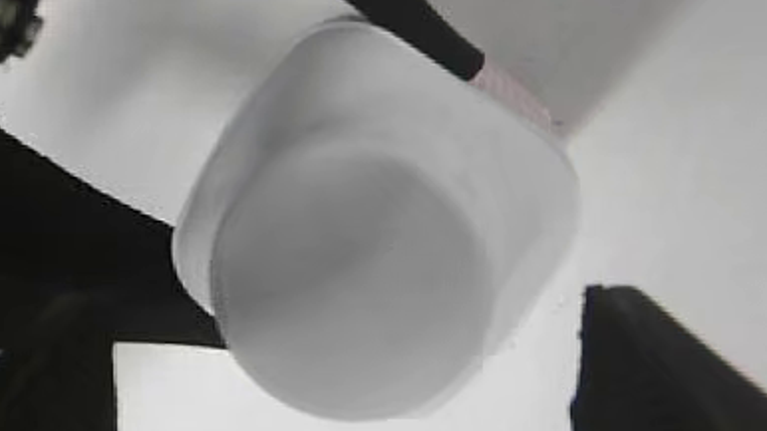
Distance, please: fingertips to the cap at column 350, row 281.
About 0.6 in.
